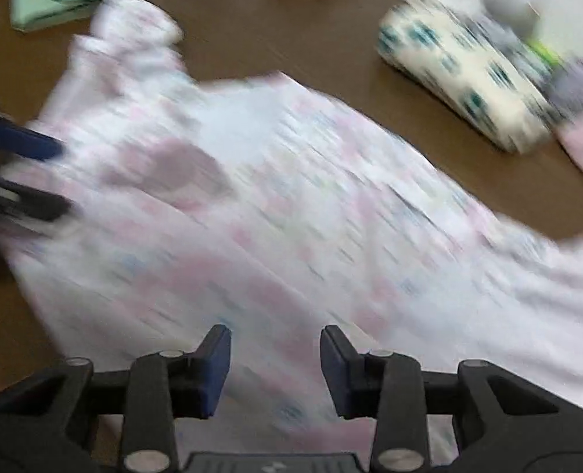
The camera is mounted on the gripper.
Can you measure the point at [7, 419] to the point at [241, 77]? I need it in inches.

15.1

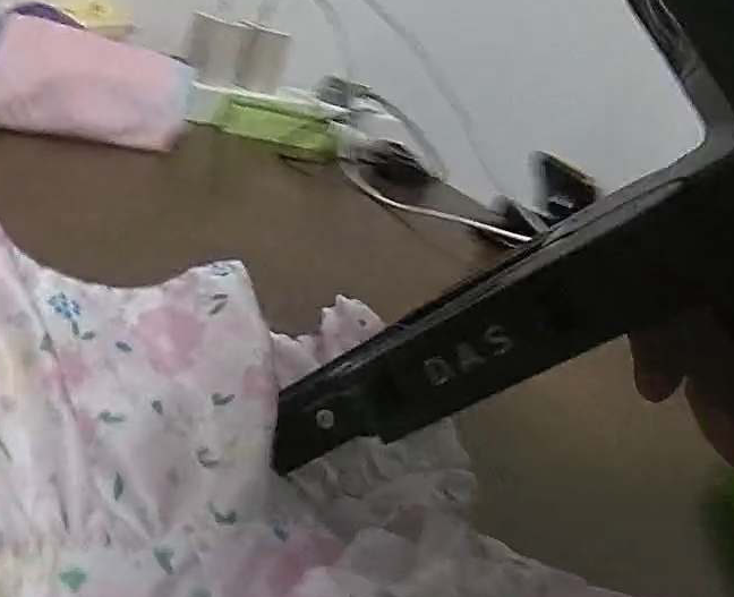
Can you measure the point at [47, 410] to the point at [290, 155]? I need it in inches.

21.2

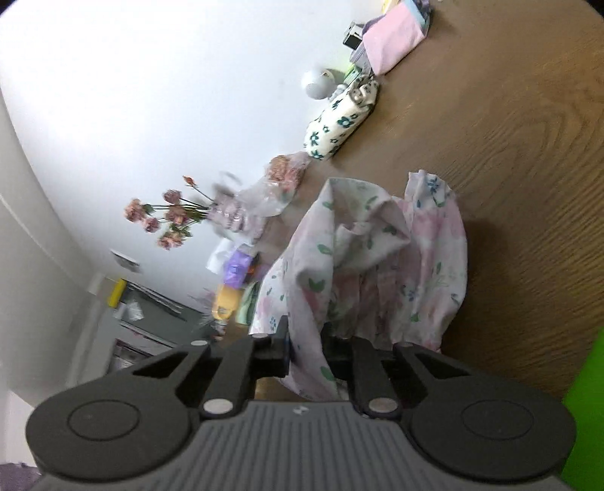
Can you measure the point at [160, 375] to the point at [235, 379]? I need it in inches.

1.1

